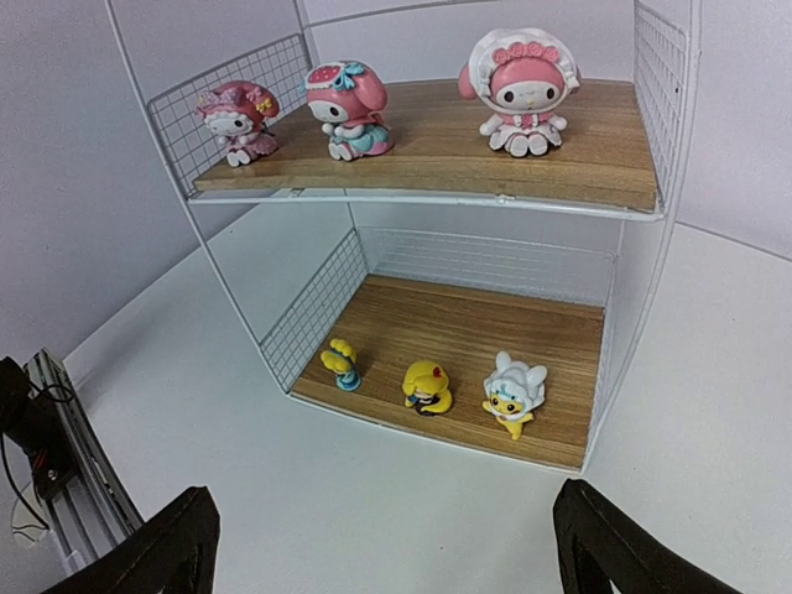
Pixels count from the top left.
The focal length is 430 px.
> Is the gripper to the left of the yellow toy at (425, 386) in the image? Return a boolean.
True
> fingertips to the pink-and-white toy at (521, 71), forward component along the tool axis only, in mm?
Roughly 127 mm
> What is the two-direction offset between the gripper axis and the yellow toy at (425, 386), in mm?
Right by 34 mm and down by 126 mm
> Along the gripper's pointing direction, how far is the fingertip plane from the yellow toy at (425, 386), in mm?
Roughly 209 mm
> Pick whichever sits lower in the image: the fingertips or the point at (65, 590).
The point at (65, 590)
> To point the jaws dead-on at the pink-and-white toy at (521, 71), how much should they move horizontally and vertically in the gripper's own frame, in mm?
Right by 61 mm and up by 105 mm
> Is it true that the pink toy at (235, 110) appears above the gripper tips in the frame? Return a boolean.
True
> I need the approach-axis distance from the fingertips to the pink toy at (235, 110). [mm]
Roughly 207 mm
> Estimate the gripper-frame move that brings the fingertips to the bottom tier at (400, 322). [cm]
Right by 1.9 cm, down by 14.3 cm and forward by 34.5 cm
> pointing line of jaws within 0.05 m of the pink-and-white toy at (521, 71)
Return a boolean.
False
